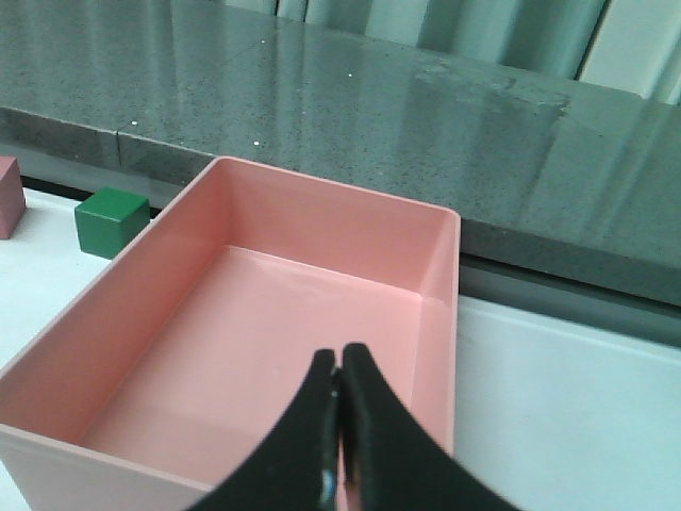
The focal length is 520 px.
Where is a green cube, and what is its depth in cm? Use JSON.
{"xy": [110, 218], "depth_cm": 49.3}
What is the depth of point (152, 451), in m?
0.355
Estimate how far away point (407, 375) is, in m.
0.449
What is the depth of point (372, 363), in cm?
10.1
